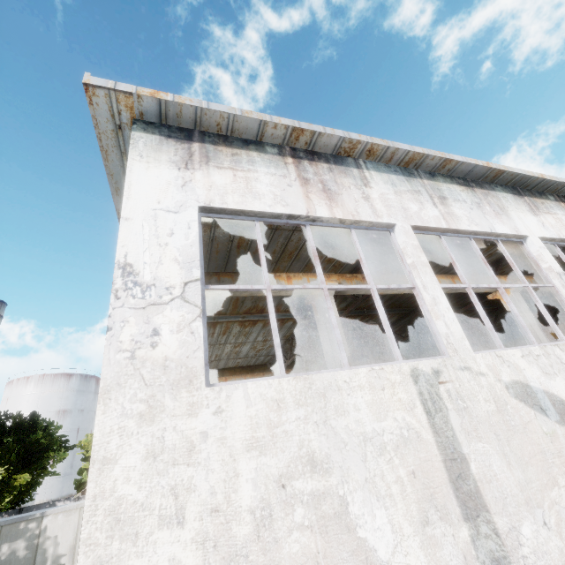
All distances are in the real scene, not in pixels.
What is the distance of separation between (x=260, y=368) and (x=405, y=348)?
14079 mm

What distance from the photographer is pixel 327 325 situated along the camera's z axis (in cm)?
734

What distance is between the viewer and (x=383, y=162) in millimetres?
6594

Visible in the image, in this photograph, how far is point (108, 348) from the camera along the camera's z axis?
9.61 feet

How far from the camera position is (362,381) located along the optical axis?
3611mm

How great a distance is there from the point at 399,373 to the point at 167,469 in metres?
2.96

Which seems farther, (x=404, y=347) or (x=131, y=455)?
(x=404, y=347)

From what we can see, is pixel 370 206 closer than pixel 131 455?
No

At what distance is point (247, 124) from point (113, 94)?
2.16 metres

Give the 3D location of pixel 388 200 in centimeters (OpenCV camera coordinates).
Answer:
(221, -170, 588)

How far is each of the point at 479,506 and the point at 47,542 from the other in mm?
21645

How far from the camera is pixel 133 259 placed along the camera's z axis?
11.5 ft

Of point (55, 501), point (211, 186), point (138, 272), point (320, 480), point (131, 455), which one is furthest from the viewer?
point (55, 501)

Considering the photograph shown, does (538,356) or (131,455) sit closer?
(131,455)

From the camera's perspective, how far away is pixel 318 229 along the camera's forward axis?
8.48 m

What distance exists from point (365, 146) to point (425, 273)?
3059 mm

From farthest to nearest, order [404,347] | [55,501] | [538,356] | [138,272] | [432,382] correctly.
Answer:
[404,347], [55,501], [538,356], [432,382], [138,272]

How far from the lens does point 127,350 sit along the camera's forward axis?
297 cm

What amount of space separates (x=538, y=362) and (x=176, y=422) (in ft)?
18.8

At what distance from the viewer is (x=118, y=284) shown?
3293 millimetres

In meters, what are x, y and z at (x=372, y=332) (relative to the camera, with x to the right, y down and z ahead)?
(6.34, 3.53, 20.00)

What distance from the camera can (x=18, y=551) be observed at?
1438 centimetres

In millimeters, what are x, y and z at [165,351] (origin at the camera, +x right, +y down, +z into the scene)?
(-1275, 755, 3078)
